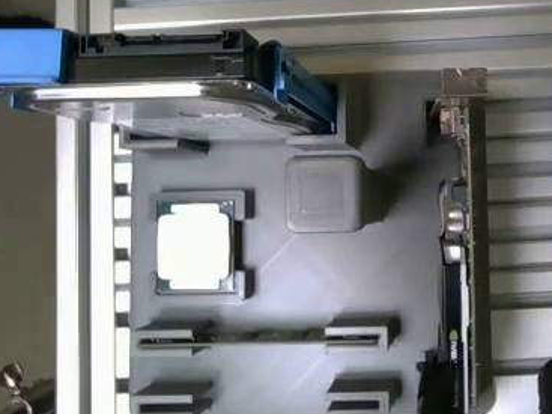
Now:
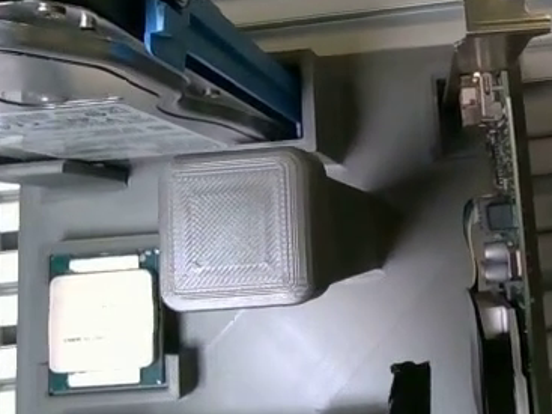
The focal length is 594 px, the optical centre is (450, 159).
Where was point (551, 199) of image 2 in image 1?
[499, 182]
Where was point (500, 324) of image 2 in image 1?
[455, 255]
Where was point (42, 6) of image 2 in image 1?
[235, 82]
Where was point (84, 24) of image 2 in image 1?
[249, 88]
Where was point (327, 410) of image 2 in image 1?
[341, 313]
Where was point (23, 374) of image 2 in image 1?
[137, 279]
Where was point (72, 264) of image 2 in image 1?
[173, 208]
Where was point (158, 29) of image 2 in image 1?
[281, 87]
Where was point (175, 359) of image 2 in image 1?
[242, 274]
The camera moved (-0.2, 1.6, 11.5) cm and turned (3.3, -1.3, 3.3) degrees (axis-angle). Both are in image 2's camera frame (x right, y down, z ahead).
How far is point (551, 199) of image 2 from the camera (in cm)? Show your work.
In image 1: (499, 182)
Lens distortion: small
Without the rotation = (499, 182) rotated by (-3.3, 1.3, -3.3) degrees = (515, 213)
Shift in x = 515 − 551 = -36 px
Pixels from centre = 515 − 450 = 65 px
Depth = (focal length × move right − pixels from centre × move ahead) / shift = (594 × (-0.2) − 65 × 11.5) / (-36) = (-118.8 − 747.5) / (-36) = -866.3 / (-36) = 24.1 cm
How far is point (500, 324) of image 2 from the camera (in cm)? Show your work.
In image 1: (455, 255)
Lens distortion: small
Without the rotation = (455, 255) rotated by (-3.3, 1.3, -3.3) degrees = (475, 290)
Shift in y = 290 − 324 = -34 px
Pixels from centre = 290 − 159 = 131 px
Depth = (focal length × move down − pixels from centre × move ahead) / shift = (594 × 1.6 − 131 × 11.5) / (-34) = (950.4 − 1506.5) / (-34) = -556.1 / (-34) = 16.4 cm
